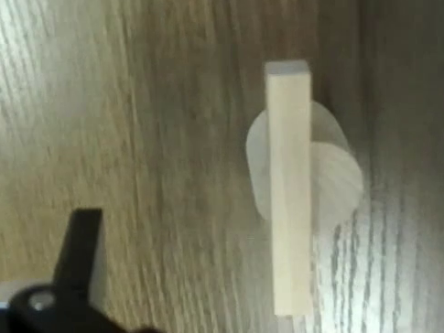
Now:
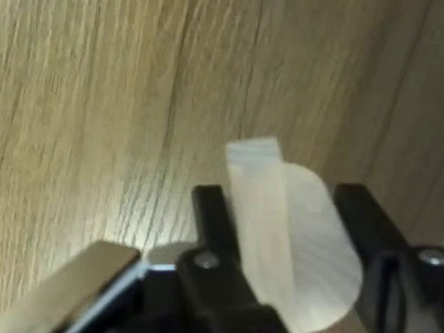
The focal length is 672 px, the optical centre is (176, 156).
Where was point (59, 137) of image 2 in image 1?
[228, 223]
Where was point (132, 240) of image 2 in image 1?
[359, 327]
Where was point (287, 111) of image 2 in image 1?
out of view
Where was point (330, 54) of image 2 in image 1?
out of view
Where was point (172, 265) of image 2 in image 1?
on the gripper
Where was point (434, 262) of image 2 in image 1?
on the gripper
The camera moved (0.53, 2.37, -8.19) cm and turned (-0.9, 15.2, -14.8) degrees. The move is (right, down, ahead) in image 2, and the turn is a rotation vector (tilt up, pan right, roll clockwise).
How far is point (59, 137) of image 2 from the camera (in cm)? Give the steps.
Match in image 1: (228, 223)
Lens distortion: small
Corrected for the turn = (228, 223) rotated by (0.9, -15.2, 14.8) degrees = (32, 201)
Shift in y = 201 - 137 = 64 px
Pixels from centre = 201 - 156 = 45 px
Depth = (focal length * move down - pixels from centre * move ahead) / shift = (672 * 2.37 - 45 * (-8.19)) / 64 = (1592.64 - (-368.55)) / 64 = 1961.19 / 64 = 30.6 cm
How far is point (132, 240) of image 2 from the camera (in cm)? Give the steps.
Match in image 1: (359, 327)
Lens distortion: small
Corrected for the turn = (359, 327) rotated by (0.9, -15.2, 14.8) degrees = (132, 329)
Shift in y = 329 - 240 = 89 px
Pixels from centre = 329 - 156 = 173 px
Depth = (focal length * move down - pixels from centre * move ahead) / shift = (672 * 2.37 - 173 * (-8.19)) / 89 = (1592.64 - (-1416.87)) / 89 = 3009.51 / 89 = 33.8 cm
